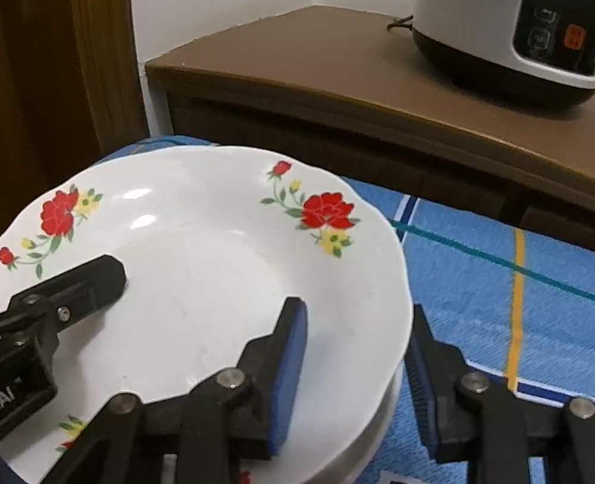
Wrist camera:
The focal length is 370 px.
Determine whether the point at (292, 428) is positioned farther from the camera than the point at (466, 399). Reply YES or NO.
YES

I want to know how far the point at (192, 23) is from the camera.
Close to 35.2 cm.

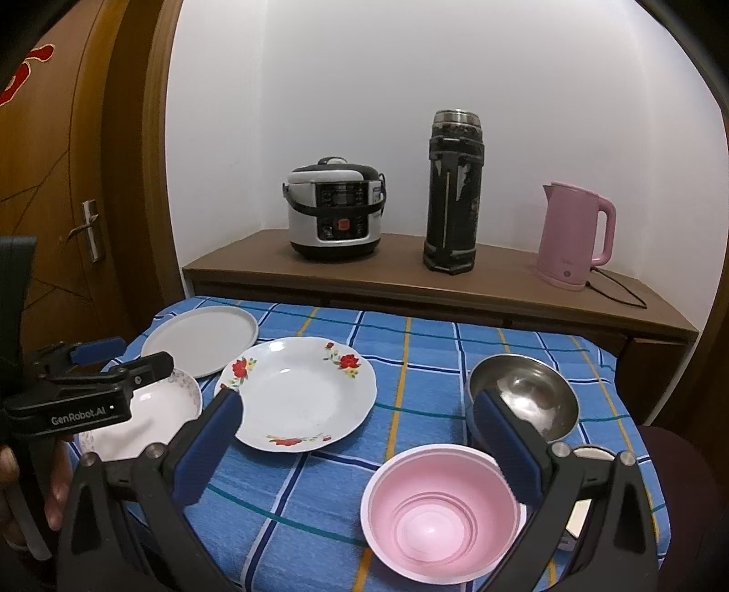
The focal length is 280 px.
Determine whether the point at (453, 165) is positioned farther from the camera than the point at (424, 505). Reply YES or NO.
YES

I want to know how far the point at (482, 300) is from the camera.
Close to 45.2 cm.

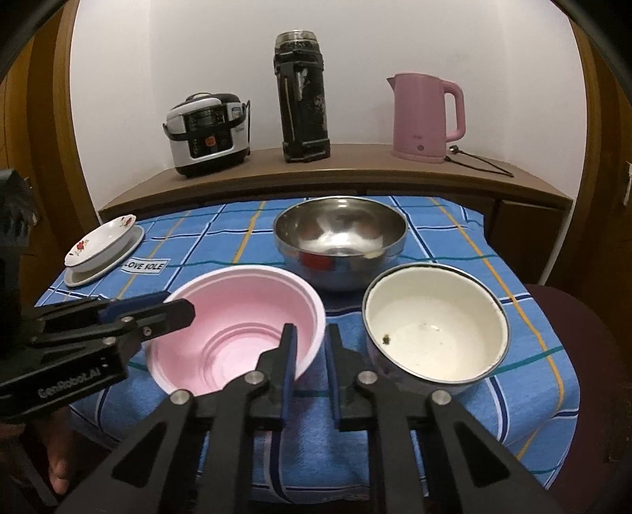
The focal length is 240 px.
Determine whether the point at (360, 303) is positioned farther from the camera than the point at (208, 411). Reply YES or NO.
YES

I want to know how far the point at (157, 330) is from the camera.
Close to 11.4 cm.

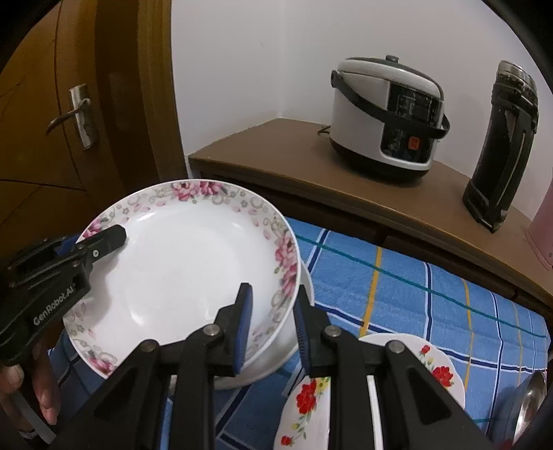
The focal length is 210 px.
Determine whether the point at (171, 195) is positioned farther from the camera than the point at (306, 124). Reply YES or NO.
NO

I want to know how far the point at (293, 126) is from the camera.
Close to 54.2 cm.

